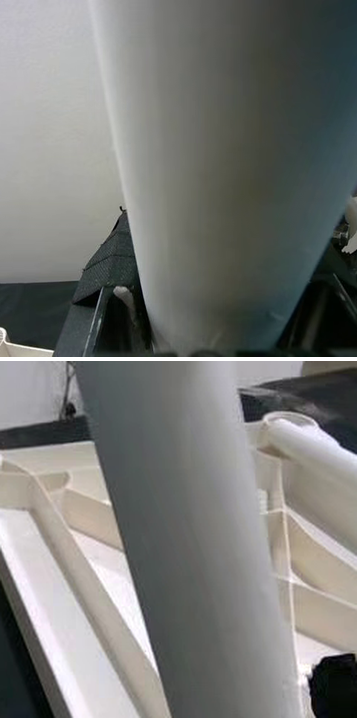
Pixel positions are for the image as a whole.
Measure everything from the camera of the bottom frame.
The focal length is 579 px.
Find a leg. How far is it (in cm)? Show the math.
Pixel: (199, 615)
Edge pixels: (151, 641), (282, 608)
Span in pixels = sqrt((282 - 151)^2 + (641 - 608)^2) = 135 px
True span ≈ 3.2 cm
Distance = focal length * true span / span in pixels = 579 * 3.2 / 135 = 13.7 cm
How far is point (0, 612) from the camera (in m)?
0.392
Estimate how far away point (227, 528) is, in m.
0.123
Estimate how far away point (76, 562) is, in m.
0.398
